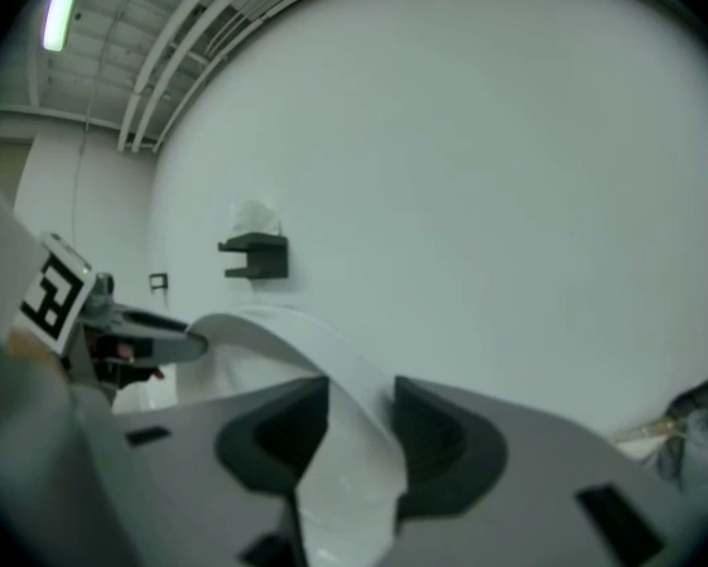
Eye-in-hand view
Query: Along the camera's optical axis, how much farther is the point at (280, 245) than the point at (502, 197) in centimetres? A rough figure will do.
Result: ~18cm
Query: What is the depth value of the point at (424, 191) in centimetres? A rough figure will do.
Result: ~30cm
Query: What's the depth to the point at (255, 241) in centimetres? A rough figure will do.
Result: ~37cm
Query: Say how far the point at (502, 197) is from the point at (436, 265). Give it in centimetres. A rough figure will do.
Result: ~16cm
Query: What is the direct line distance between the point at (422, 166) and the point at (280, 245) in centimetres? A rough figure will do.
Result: ~34cm
